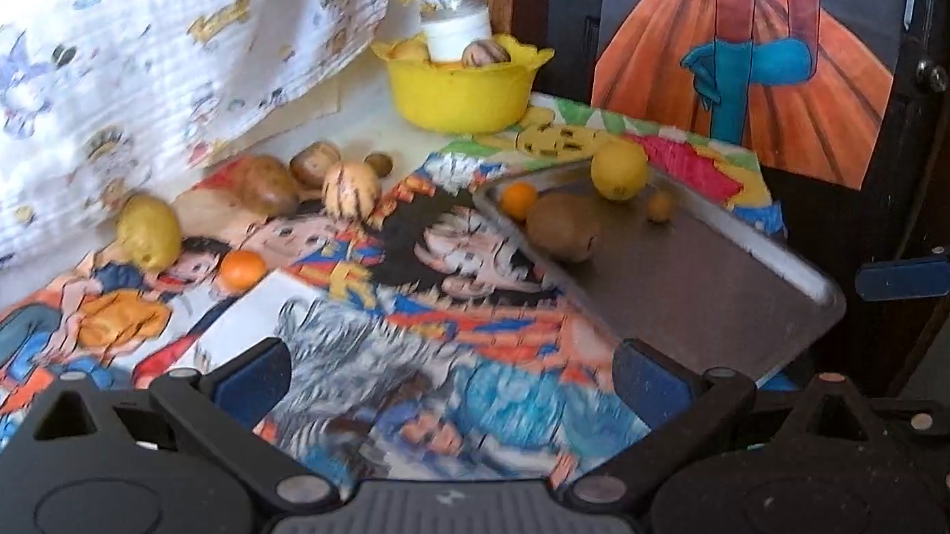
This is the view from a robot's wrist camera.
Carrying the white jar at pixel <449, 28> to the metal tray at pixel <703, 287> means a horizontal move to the right in the frame.
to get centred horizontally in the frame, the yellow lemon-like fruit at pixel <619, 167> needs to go left.
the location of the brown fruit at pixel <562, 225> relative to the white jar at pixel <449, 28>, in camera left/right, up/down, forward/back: 84 millimeters to the right, 220 millimeters down and 185 millimeters back
